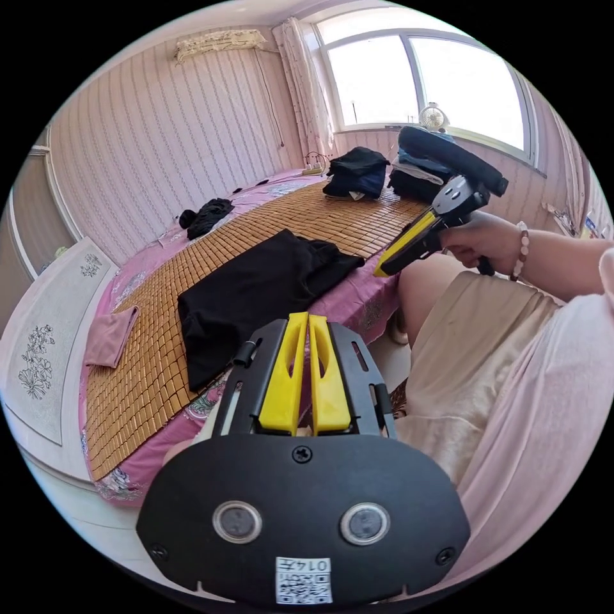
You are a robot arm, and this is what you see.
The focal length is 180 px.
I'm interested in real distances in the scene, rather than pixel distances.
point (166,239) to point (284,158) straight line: 166.4 centimeters
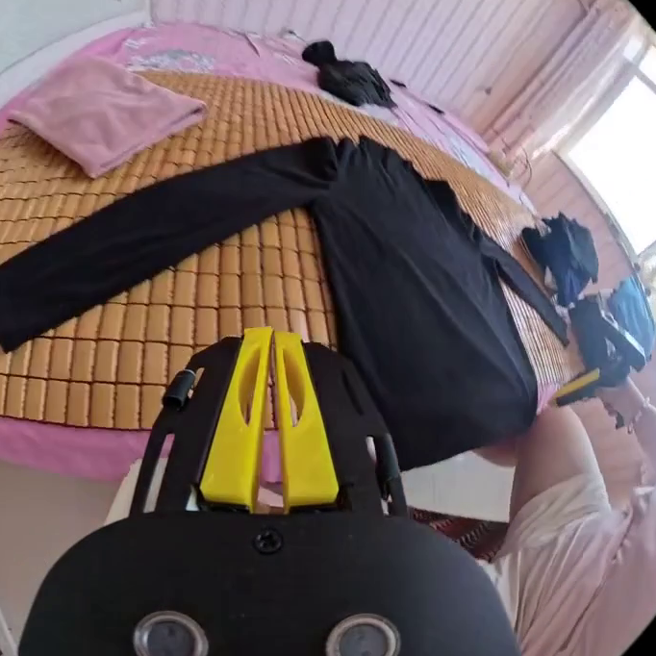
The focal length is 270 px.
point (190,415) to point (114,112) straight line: 48.9 centimeters
